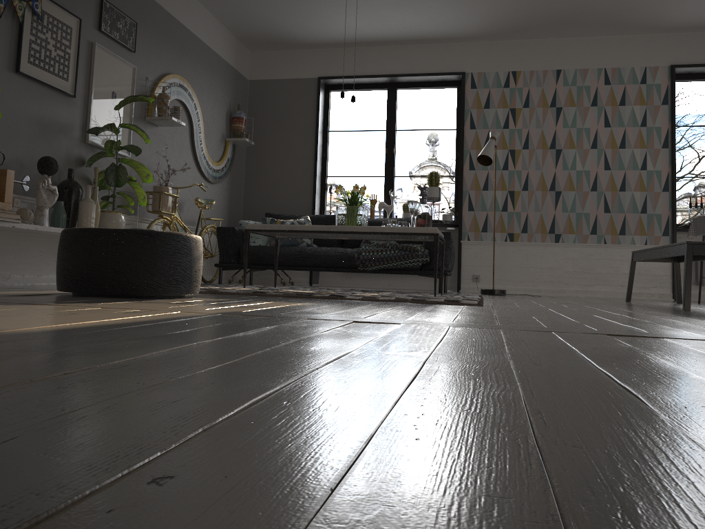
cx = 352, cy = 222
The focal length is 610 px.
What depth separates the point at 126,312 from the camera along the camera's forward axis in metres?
2.06

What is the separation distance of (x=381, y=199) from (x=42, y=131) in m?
34.9

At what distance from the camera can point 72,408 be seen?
661 mm

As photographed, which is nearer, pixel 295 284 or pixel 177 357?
pixel 177 357

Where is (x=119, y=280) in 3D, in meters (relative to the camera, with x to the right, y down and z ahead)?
(-1.12, 0.28, 2.92)

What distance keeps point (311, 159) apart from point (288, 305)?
16.2 feet

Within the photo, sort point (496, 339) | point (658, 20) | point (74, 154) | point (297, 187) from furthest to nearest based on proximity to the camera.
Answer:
point (297, 187), point (658, 20), point (74, 154), point (496, 339)

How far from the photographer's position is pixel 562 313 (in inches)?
119

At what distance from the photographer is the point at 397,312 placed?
2.62 m

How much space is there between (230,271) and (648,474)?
719cm

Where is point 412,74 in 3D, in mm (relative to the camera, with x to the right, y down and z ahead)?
(728, -1818, 7446)

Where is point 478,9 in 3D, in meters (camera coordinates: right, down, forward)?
(1.33, -2.26, 6.47)

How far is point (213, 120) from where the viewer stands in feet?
22.7

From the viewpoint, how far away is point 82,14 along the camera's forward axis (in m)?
4.66

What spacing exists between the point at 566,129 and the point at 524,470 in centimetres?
704

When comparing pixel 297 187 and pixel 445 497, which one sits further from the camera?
pixel 297 187

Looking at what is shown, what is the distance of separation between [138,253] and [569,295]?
5.24 m

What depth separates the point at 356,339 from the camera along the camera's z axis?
148cm

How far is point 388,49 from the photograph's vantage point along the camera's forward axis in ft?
24.8

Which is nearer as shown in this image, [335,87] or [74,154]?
[74,154]

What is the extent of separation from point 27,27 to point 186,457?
4.37 m

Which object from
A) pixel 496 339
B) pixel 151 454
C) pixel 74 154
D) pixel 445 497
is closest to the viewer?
pixel 445 497

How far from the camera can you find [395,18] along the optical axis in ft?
22.1
